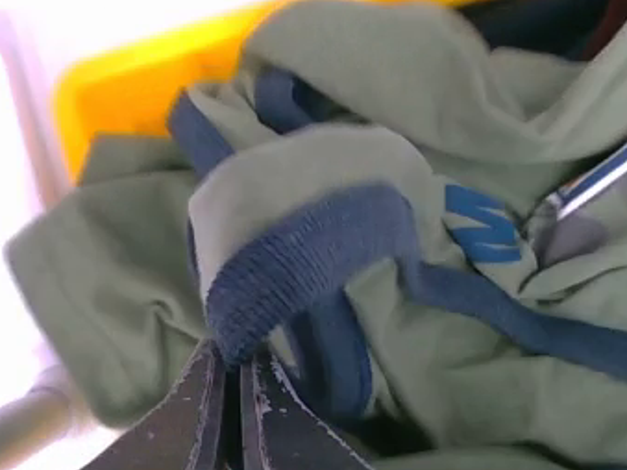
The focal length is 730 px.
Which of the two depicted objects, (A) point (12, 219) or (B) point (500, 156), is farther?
(A) point (12, 219)

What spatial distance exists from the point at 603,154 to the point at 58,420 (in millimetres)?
227

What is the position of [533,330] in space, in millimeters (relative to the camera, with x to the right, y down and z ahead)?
(75, 33, 253)

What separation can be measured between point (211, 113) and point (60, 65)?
11.1 centimetres

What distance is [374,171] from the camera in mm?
148

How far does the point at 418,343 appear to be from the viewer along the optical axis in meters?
0.256

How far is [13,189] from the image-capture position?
1.072 ft

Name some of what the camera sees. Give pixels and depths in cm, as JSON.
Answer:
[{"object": "yellow bin", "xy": [143, 76], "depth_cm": 28.9}]

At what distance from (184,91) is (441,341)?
0.457ft

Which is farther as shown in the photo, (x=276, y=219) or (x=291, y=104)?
(x=291, y=104)

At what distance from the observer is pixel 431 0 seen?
0.273 m

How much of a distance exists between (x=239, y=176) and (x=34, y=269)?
0.150 m

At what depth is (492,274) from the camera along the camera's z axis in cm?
25.7

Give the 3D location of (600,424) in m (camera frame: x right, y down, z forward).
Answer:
(0.094, 0.063, 0.245)

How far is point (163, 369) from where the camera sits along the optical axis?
0.868 feet

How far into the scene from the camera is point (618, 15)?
0.919 ft

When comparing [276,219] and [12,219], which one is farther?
[12,219]

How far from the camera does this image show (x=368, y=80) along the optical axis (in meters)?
0.268
